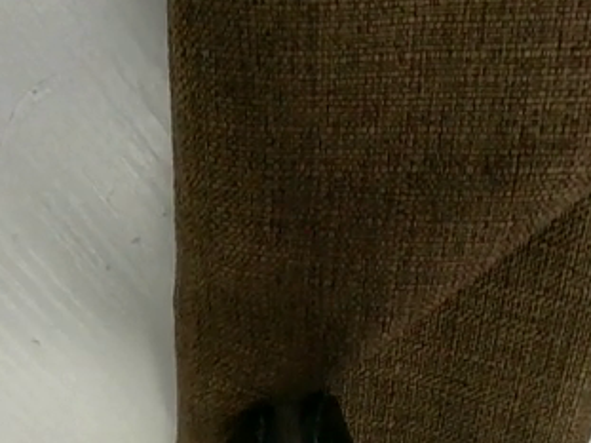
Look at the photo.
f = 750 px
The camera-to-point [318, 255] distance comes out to 14 cm.
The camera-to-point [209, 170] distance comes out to 13 cm.
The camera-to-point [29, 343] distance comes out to 16 cm.
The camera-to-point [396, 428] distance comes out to 16 cm.
